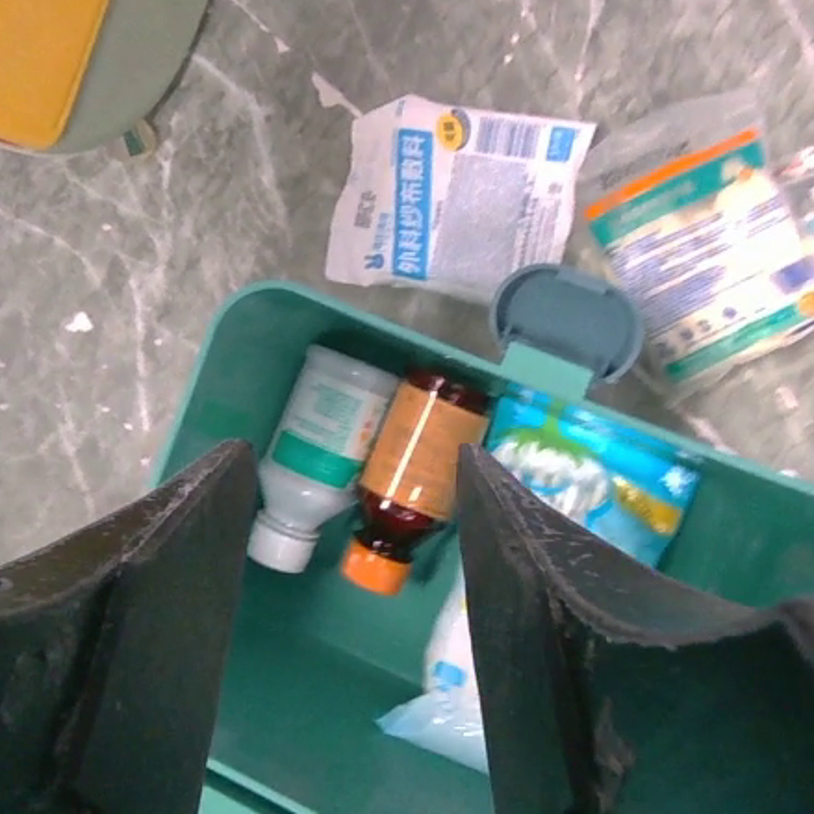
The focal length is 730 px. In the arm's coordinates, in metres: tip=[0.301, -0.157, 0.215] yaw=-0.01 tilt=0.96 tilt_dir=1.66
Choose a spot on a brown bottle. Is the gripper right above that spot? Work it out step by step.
Brown bottle: at (440, 414)
Going straight down, the gripper lands at: (447, 451)
Gap right in the image ≈ -0.003 m
Gap up in the image ≈ 0.015 m
Image right, in the arm's axes = (cos(yaw), sin(yaw)) = (cos(-0.01), sin(-0.01)) = (1.000, -0.010)
Image up, in the arm's axes = (-sin(yaw), cos(yaw)) = (0.010, 1.000)
Move = gap right * image right + gap up * image up = -0.003 * (1.000, -0.010) + 0.015 * (0.010, 1.000) = (-0.003, 0.015) m
Target = tip + move = (0.301, -0.157) + (-0.003, 0.015) = (0.298, -0.142) m
Length of the move = sqrt((-0.003)^2 + 0.015^2) = 0.015 m
Lined up (within 0.02 m)? 0.015 < 0.02, so yes
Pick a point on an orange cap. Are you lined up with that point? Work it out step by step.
Orange cap: at (377, 573)
Going straight down, the gripper lands at: (447, 451)
Gap right in the image ≈ -0.031 m
Gap up in the image ≈ -0.053 m
Image right, in the arm's axes = (cos(yaw), sin(yaw)) = (cos(-0.01), sin(-0.01)) = (1.000, -0.010)
Image up, in the arm's axes = (-sin(yaw), cos(yaw)) = (0.010, 1.000)
Move = gap right * image right + gap up * image up = -0.031 * (1.000, -0.010) + (-0.053) * (0.010, 1.000) = (-0.032, -0.053) m
Target = tip + move = (0.301, -0.157) + (-0.032, -0.053) = (0.269, -0.210) m
Length of the move = sqrt((-0.032)^2 + (-0.053)^2) = 0.062 m
Lined up (within 0.02 m)? 0.062 >= 0.02, so no
